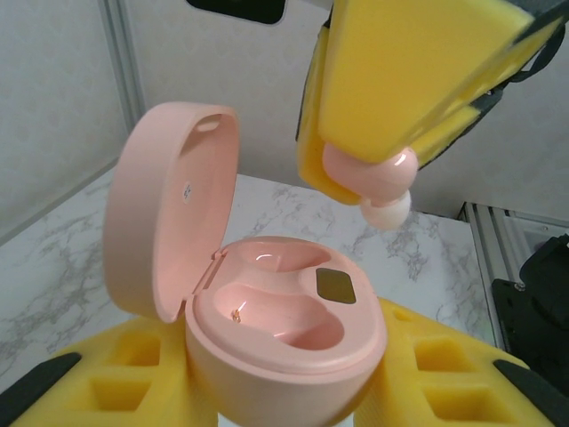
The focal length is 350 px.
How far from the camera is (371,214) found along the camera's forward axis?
82 mm

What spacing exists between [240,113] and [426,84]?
0.690 metres

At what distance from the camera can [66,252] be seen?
513 mm

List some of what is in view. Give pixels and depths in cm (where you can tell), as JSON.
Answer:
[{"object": "lid", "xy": [170, 205]}, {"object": "pink charging case", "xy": [284, 325], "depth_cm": 7.4}]

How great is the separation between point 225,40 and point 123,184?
668 mm

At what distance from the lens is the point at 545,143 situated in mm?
585

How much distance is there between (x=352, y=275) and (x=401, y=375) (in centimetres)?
3.0

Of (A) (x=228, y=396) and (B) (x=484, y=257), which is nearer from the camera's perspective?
(A) (x=228, y=396)

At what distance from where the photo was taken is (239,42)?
63.8 centimetres

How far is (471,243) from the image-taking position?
58.6 centimetres

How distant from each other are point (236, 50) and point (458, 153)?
0.455 meters

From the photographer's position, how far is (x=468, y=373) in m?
0.063

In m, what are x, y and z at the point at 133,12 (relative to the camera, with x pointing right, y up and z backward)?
(-0.288, 0.386, -0.663)

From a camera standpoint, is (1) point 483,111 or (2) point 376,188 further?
(1) point 483,111

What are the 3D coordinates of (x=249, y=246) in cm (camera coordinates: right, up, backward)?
(-1.0, -1.0, -10.0)

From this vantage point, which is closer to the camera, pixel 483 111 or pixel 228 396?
pixel 228 396

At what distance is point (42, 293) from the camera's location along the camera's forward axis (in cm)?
45.2

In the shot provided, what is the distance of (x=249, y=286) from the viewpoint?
0.080 m
